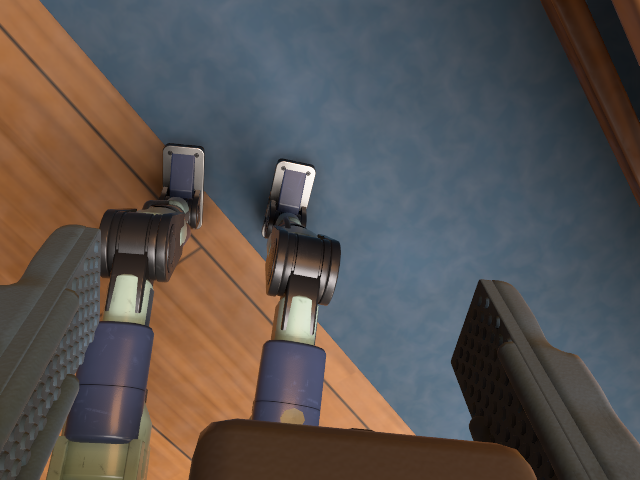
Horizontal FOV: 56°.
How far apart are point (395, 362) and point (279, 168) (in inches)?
20.63

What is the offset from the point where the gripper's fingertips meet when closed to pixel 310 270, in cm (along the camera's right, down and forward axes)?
(-0.3, 2.0, 55.1)

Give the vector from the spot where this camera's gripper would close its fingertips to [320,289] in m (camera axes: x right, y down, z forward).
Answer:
(0.009, 0.043, 0.559)

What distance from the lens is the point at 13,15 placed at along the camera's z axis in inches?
38.11

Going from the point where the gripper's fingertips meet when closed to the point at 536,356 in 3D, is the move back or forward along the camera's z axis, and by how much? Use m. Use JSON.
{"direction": "back", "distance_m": 0.028}

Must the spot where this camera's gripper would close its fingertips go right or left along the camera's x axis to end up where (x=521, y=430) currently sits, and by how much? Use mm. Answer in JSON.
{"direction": "right", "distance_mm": 49}

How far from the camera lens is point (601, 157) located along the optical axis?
44.62 inches

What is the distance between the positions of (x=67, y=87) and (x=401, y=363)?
0.864 m

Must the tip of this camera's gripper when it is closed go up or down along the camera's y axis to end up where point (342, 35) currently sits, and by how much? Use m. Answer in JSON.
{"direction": "up", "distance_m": 0.356}

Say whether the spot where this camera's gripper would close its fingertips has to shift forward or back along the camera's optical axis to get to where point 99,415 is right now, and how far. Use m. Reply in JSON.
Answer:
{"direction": "forward", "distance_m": 0.436}

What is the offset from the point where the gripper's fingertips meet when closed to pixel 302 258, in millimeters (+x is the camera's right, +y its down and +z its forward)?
(-13, 6, 552)

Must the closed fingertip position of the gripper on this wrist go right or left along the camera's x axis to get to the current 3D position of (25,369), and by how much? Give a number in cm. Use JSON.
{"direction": "left", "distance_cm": 4.1}

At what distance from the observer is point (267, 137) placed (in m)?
1.078

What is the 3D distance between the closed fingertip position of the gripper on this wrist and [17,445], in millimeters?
72

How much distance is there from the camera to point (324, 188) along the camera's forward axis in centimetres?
113.0

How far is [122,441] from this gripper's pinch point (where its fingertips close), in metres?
0.510

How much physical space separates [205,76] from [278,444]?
40.66 inches

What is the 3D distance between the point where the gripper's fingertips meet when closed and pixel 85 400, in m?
0.516

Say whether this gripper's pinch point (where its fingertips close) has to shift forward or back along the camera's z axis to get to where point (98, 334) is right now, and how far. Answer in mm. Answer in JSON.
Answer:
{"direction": "forward", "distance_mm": 471}

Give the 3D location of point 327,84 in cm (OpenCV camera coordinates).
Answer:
(1.3, -26.8, 104.1)
